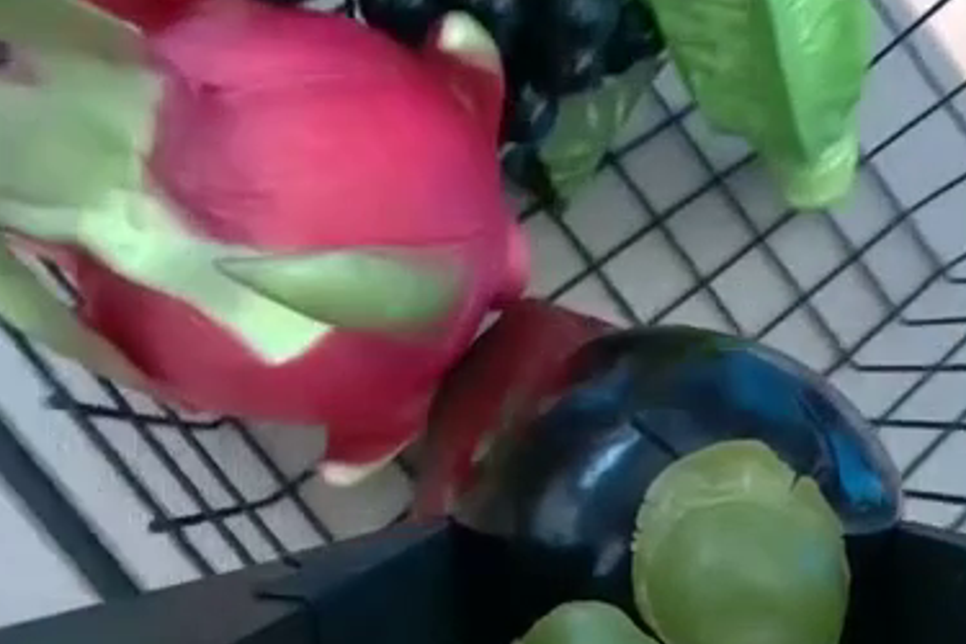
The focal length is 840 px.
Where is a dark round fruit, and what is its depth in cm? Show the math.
Pixel: (400, 6)
Opposite edges: (359, 3), (439, 3)
Size in pixels = 439 − 359 = 80 px
Physical size ≈ 1.6 cm
Distance from the camera = focal length × physical size ÷ size in pixels = 840 × 1.6 ÷ 80 = 16.8 cm
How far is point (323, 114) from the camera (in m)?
0.14
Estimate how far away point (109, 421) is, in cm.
21.7
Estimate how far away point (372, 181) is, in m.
0.14
